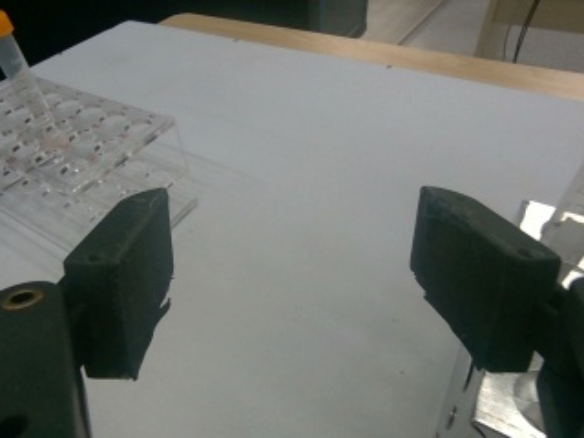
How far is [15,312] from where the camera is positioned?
0.060 meters

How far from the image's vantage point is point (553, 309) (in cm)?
7.4

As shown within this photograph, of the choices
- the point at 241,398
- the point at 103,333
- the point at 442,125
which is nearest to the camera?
the point at 103,333

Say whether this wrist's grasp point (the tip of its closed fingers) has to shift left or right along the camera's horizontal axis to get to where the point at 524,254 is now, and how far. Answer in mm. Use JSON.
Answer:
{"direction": "right", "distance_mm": 41}

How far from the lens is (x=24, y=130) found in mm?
243

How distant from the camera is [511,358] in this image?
3.12 inches

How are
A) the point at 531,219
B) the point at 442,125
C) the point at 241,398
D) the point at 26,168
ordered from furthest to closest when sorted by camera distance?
the point at 442,125
the point at 26,168
the point at 241,398
the point at 531,219

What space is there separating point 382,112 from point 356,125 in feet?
0.101

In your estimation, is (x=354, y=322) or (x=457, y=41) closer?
(x=354, y=322)

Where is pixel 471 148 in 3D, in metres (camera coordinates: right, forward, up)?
(0.140, 0.320, 0.055)

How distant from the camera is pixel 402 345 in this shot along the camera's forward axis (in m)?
0.207

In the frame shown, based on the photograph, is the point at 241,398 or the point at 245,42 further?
the point at 245,42

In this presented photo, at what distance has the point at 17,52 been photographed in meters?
0.257

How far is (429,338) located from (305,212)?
4.45 inches

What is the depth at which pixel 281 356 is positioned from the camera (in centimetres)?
20.4

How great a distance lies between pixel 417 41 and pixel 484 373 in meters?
2.295

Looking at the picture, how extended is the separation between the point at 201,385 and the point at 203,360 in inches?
0.52

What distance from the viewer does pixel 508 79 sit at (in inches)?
17.11

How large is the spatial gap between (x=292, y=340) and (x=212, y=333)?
1.73 inches

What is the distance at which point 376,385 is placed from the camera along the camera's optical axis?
193mm

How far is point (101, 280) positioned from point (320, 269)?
184 millimetres

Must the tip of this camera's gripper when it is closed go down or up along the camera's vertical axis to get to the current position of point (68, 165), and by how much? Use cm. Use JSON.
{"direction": "up", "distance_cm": 3.7}

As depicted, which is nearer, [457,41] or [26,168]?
[26,168]

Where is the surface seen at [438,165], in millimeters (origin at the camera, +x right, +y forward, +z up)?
(110, 308, 41)

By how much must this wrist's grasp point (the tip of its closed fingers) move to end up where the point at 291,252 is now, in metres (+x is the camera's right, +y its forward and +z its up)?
(-0.002, 0.140, -0.015)

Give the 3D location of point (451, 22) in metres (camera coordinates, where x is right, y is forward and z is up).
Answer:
(0.891, 2.279, 1.101)

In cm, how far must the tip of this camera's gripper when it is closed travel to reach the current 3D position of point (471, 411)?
7.1
